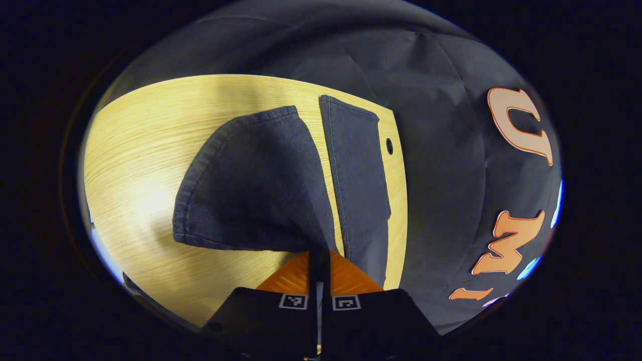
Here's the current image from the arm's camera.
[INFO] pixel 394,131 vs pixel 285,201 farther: pixel 394,131
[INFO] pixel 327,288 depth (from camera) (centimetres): 8.1
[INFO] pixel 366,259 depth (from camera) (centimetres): 34.6
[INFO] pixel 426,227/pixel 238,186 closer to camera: pixel 238,186
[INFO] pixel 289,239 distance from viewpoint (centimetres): 17.1
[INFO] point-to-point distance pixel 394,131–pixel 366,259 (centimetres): 52.3
